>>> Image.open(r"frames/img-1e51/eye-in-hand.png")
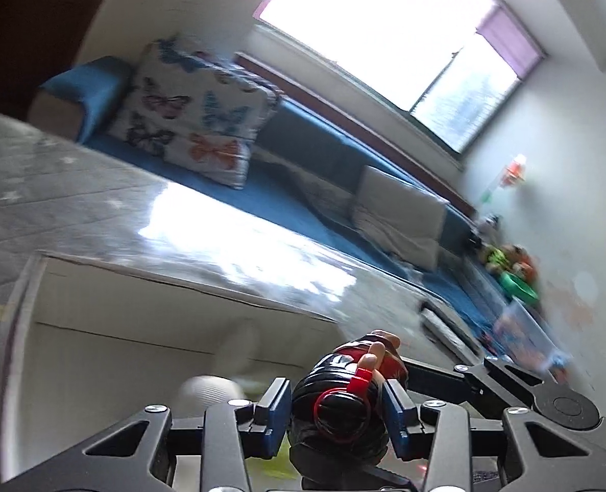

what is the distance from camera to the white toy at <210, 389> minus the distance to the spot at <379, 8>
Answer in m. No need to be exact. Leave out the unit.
-2.1

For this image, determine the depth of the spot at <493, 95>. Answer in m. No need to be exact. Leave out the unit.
2.8

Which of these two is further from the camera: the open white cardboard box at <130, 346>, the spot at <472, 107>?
spot at <472, 107>

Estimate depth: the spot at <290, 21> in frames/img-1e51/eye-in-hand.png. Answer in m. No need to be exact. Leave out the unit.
2.3

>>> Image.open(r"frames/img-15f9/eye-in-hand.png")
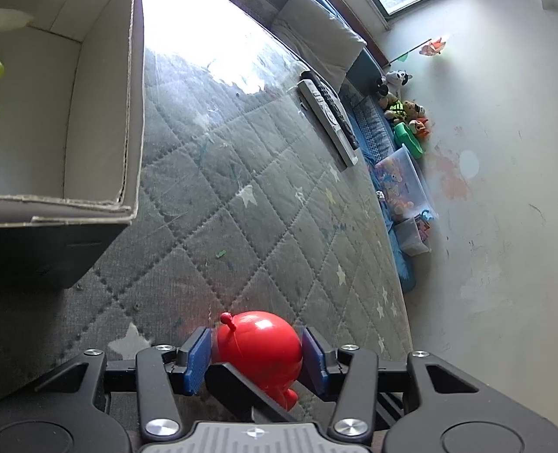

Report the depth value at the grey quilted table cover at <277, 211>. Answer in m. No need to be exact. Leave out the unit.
0.3

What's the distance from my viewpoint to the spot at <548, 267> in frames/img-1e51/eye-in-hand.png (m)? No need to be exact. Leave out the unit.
2.0

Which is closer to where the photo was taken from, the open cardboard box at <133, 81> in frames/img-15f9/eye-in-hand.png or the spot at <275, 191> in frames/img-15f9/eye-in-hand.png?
open cardboard box at <133, 81> in frames/img-15f9/eye-in-hand.png

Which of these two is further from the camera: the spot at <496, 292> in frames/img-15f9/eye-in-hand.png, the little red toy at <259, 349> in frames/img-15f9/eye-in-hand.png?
spot at <496, 292> in frames/img-15f9/eye-in-hand.png

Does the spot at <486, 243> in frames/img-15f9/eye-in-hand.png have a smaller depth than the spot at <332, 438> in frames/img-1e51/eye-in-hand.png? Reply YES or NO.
NO

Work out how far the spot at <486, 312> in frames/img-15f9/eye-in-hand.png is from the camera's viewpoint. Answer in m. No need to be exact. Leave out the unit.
1.5

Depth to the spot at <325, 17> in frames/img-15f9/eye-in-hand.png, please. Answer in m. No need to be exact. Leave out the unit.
1.5

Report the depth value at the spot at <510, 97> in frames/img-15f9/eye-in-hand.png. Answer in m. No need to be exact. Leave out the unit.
1.7

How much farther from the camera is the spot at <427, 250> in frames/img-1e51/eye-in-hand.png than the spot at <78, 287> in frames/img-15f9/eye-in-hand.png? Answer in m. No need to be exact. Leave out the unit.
2.0

